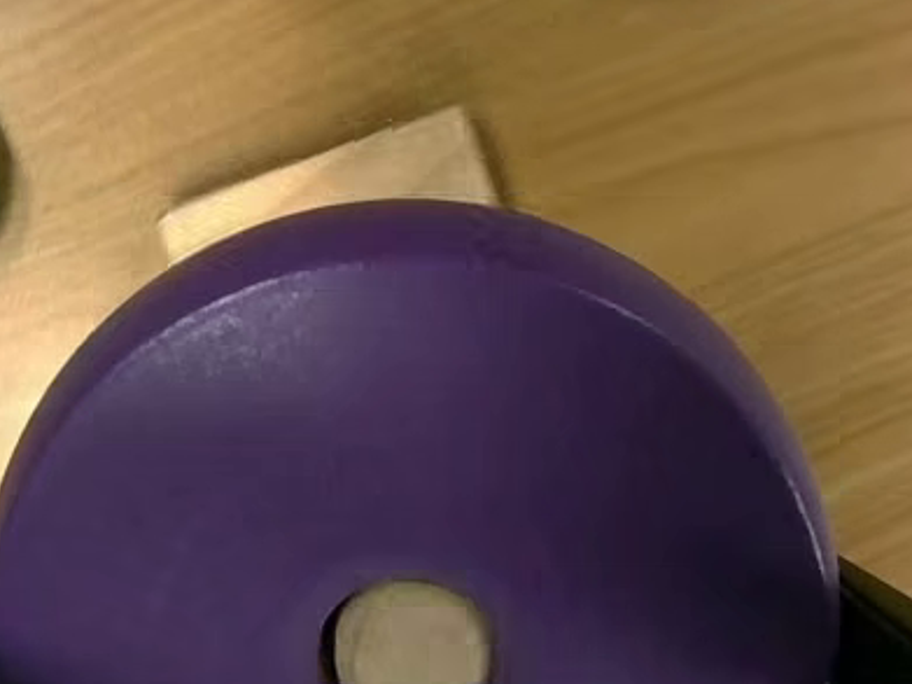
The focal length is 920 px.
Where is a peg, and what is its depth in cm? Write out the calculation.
Pixel: (414, 654)
Opposite edges: (332, 654), (490, 654)
Apparent size = 490 - 332 = 158 px
Actual size ≈ 1.3 cm
Distance from the camera = focal length · actual size / apparent size = 920 · 1.3 / 158 = 7.6 cm
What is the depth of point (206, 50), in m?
0.247
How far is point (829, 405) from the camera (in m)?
0.283
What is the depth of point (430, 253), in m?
0.069
